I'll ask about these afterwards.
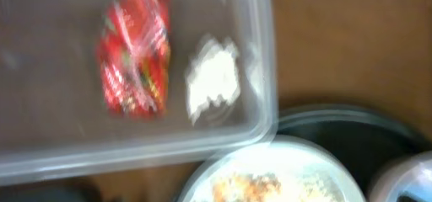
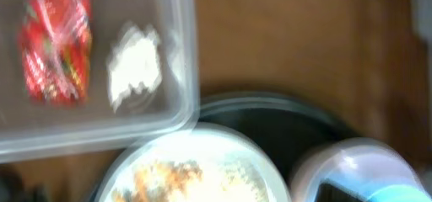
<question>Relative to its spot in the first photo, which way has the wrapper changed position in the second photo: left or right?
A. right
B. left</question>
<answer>B. left</answer>
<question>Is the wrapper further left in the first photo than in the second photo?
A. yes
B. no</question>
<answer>B. no</answer>
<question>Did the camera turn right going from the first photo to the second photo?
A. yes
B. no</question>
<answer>A. yes</answer>
